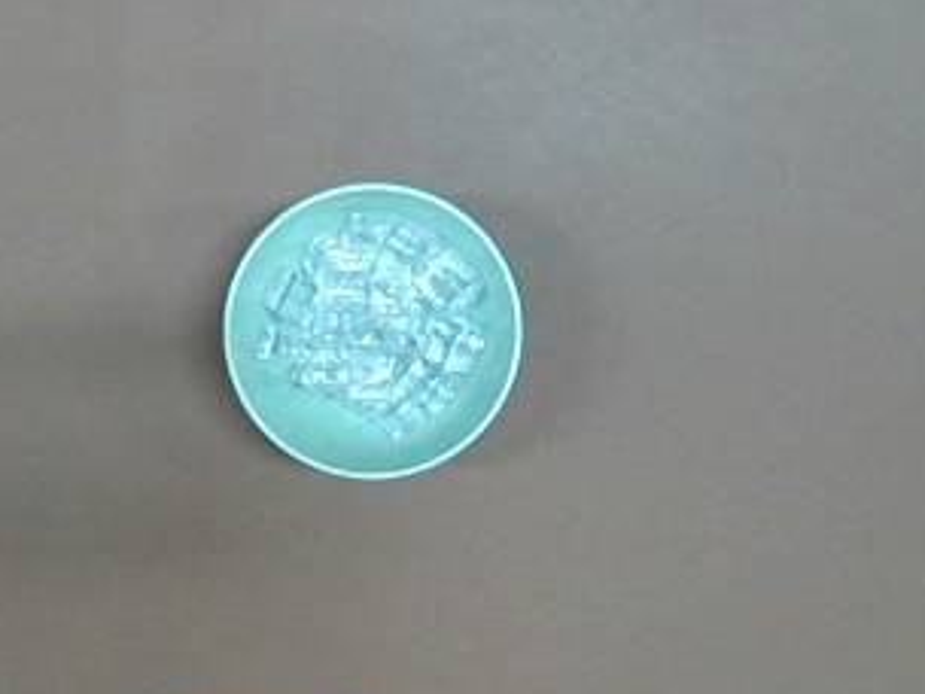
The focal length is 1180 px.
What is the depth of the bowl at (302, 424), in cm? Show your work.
Real size ≈ 13.7 cm
Edges: (372, 184), (372, 479)
Size in pixels = 479 − 184 = 295 px
Distance from the camera = focal length × real size / size in pixels = 1180 × 13.7 / 295 = 54.8 cm
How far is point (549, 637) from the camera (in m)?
0.60
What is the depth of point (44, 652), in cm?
61.3
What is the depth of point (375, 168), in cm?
57.4
